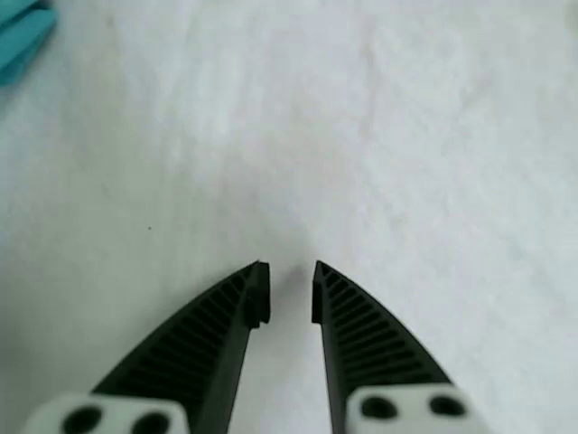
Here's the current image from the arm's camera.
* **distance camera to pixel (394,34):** 12.1 centimetres
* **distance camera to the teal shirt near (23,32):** 12.9 centimetres
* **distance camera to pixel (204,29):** 12.7 centimetres
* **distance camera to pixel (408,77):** 12.2 centimetres
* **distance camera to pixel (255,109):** 12.7 centimetres
